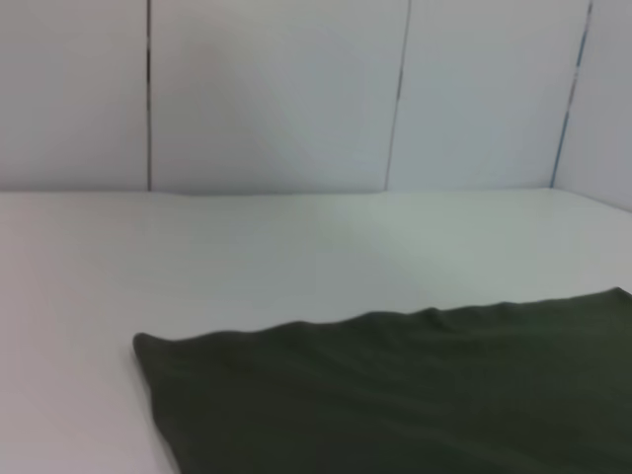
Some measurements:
From the viewpoint of this shot, is the shirt seen at column 415, row 395 under 900 millimetres away?
=> yes
Of the point at column 318, row 157 and the point at column 561, row 125, which sits deeper in the scene?
=> Of the pair the point at column 318, row 157 and the point at column 561, row 125, the one farther out is the point at column 561, row 125.
How far away from the viewer does the point at column 392, row 323 sit (mm)?
=> From the lens, the point at column 392, row 323 is about 528 millimetres away.
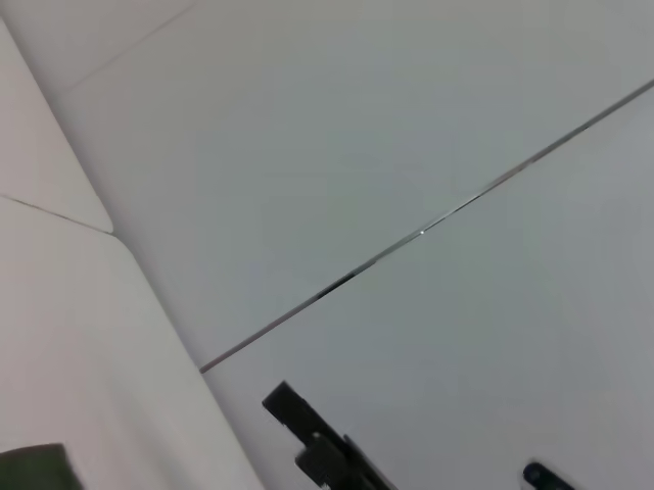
From the viewpoint of this shot, is the point at column 422, row 402 under 1000 millimetres away?
=> yes
How far away from the viewer does the point at column 213, row 408 sit (mm)?
=> From the lens, the point at column 213, row 408 is about 649 millimetres away.
